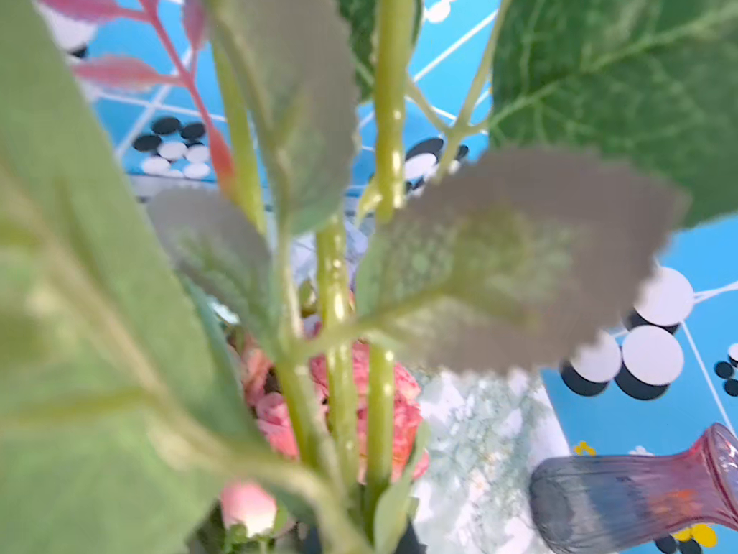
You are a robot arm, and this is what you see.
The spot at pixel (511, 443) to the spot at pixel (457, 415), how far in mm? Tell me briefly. approx 102 millimetres
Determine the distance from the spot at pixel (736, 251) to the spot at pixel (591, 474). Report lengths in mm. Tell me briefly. 339 millimetres or so.
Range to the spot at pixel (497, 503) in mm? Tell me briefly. About 586 millimetres from the camera.
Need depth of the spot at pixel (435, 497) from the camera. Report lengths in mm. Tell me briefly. The spot at pixel (435, 497) sits about 526 millimetres away.
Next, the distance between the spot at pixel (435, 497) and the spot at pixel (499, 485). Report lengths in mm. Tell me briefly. roughly 116 millimetres
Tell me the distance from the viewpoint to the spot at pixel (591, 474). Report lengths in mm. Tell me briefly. Somewhere near 582 millimetres.
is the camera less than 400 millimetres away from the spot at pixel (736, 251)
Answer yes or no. no
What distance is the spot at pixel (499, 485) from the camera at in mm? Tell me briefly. It's 603 millimetres away.
